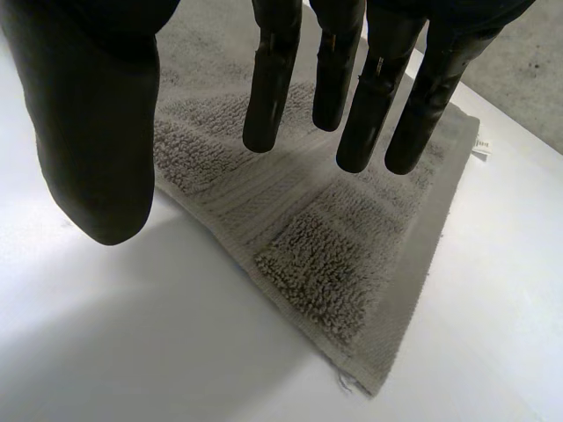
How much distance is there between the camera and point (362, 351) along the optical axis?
5.73 inches

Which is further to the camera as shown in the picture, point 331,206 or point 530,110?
point 530,110

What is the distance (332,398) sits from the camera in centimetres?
12.9

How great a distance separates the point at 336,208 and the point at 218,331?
9.6 centimetres

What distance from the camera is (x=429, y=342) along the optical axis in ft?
0.539

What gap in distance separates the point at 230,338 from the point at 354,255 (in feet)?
0.256

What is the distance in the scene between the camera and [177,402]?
0.110 m

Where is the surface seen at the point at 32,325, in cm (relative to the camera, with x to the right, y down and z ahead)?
(-7.8, 3.7, 10.9)

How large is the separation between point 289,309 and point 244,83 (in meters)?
0.155

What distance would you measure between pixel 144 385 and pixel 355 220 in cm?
13.1

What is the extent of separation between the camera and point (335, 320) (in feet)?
0.492

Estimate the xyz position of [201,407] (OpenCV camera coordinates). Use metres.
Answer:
(-0.025, 0.065, 0.111)

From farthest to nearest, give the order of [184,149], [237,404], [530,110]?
[530,110], [184,149], [237,404]

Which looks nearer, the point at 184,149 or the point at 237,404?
the point at 237,404

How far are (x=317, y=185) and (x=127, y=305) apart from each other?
0.389 ft

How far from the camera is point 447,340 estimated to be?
0.170 meters

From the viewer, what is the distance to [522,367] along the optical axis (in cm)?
17.8

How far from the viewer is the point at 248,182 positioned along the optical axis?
18.2cm

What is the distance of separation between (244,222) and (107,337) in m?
0.074

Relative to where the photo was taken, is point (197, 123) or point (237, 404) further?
point (197, 123)

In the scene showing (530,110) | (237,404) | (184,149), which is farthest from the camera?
(530,110)

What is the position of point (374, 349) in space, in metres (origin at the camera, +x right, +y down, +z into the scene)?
(0.041, 0.061, 0.148)

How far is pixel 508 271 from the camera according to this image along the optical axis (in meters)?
0.227
